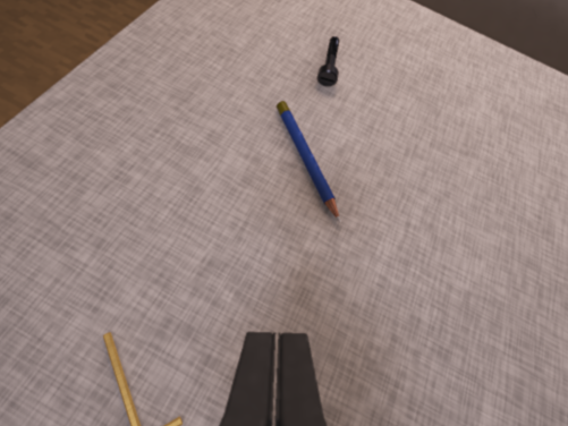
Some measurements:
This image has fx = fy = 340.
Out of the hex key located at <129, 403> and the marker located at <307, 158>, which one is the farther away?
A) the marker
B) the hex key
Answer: A
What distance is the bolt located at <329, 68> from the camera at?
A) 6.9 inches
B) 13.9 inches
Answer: B
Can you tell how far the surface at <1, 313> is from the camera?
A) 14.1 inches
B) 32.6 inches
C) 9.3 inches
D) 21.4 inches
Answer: C
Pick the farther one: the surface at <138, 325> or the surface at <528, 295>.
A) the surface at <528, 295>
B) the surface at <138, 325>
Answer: A
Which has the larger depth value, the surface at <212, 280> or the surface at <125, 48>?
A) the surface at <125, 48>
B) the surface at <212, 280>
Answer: A
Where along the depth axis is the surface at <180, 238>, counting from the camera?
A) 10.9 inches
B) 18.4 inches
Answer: A
